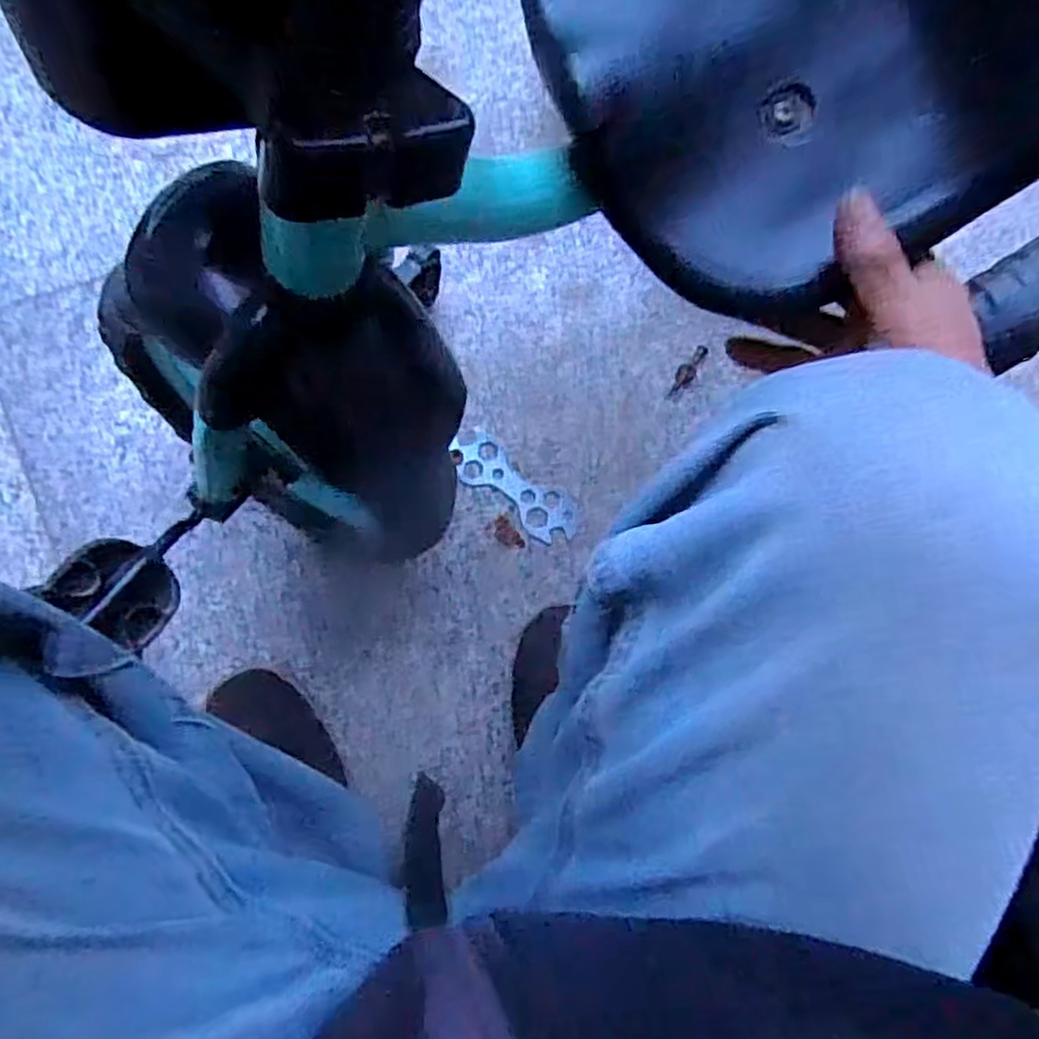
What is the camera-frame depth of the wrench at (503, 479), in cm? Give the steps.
Opposite edges: (453, 443), (571, 538)
Actual size parallel to the image plane ≈ 12.5 cm
Apparent size = √((571 - 453)² + (538 - 443)²) = 151 px
Focal length ≈ 710 px
Distance from the camera = focal length × actual size / apparent size = 710 × 12.5 / 151 = 58.8 cm
